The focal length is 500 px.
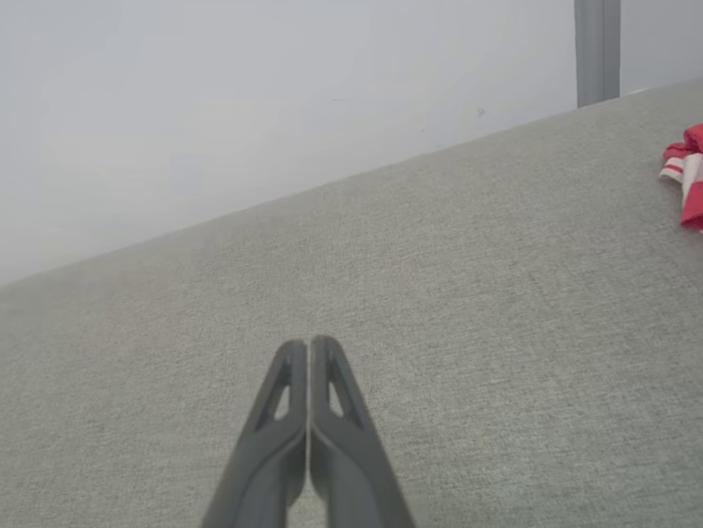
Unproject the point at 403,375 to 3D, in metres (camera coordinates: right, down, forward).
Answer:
(0.023, 0.051, 0.229)

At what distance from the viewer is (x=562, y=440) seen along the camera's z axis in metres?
0.19

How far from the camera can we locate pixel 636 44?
0.60 m

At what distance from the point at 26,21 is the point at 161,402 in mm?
474

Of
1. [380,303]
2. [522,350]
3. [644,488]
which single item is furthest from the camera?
[380,303]

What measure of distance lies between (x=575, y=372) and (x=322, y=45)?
0.45 metres

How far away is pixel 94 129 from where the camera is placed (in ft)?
1.84

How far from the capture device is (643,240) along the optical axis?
10.18 inches

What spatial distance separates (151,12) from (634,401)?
1.766 ft

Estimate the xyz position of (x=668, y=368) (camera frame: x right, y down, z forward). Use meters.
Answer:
(0.119, 0.040, 0.200)

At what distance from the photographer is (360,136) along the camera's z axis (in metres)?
0.59

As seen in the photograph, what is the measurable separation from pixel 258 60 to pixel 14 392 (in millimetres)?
405

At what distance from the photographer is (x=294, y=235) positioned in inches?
14.19

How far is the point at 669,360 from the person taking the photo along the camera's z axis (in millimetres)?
203

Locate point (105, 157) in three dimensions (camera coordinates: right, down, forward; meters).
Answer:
(-0.299, -0.130, 0.580)

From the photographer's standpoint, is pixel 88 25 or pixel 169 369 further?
pixel 88 25

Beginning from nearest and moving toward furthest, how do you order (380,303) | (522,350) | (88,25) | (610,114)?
(522,350)
(380,303)
(610,114)
(88,25)

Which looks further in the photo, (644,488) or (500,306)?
(500,306)

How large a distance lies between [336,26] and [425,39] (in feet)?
0.32

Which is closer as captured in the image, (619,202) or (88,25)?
(619,202)

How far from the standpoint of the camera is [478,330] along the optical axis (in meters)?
0.24

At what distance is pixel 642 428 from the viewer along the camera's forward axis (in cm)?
18.5

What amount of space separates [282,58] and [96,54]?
0.20m
